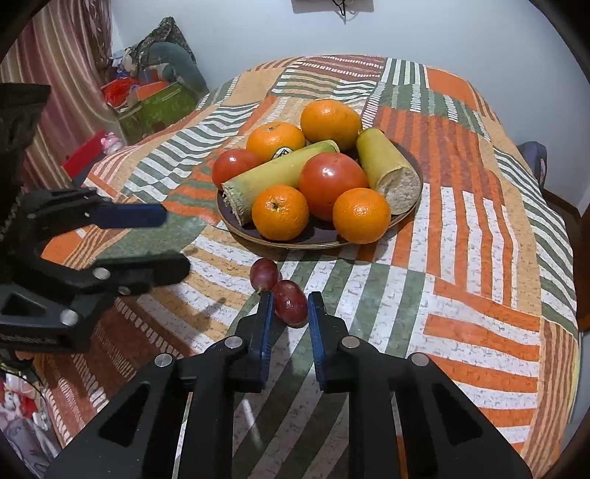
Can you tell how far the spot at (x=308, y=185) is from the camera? Roughly 5.9 inches
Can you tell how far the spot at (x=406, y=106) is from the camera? Roughly 10.9 inches
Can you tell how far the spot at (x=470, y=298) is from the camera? Roughly 4.3 inches
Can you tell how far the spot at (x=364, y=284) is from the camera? Roughly 5.3 inches
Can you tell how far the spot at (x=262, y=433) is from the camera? Roughly 3.5 inches
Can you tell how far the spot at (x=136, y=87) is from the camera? Roughly 38.1 inches
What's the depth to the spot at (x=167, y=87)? Roughly 42.3 inches
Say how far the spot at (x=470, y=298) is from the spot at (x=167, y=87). Roughly 67.2 inches
